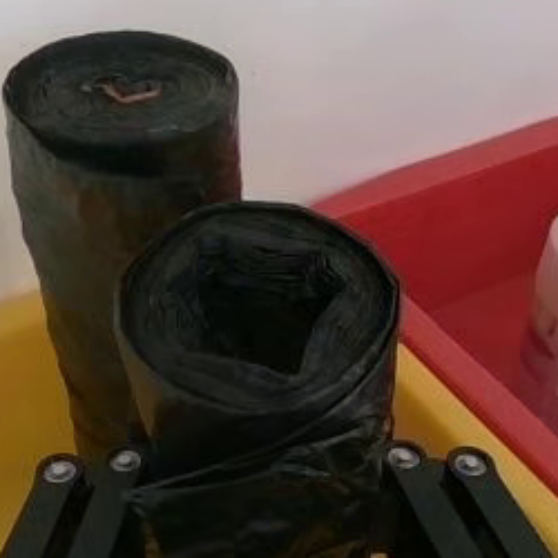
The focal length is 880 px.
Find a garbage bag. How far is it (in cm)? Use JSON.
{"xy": [257, 315], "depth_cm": 15.1}
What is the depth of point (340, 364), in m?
0.13
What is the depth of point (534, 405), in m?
0.30
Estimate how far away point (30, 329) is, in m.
0.27
